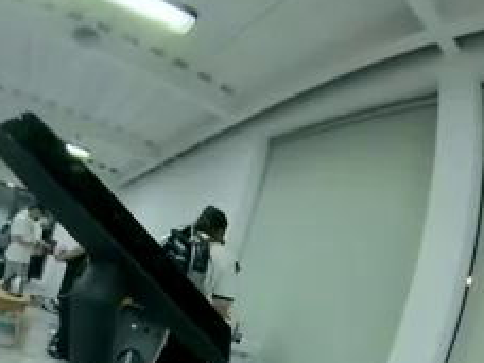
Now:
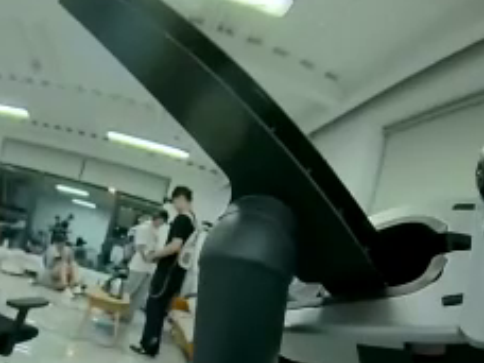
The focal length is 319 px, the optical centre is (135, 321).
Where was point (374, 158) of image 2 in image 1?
[260, 164]
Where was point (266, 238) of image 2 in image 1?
[99, 290]
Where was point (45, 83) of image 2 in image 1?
out of view
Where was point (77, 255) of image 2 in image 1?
out of view
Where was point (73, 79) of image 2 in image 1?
out of view
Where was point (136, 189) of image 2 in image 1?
hidden
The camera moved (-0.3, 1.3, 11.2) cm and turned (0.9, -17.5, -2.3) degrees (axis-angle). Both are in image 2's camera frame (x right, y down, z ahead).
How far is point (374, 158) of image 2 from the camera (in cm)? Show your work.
Match in image 1: (260, 164)
Lens distortion: too large to triangulate
Estimated depth ≈ 203.8 cm
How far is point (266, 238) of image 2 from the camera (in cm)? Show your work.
Match in image 1: (99, 290)
Lens distortion: too large to triangulate
Estimated depth ≈ 11.0 cm
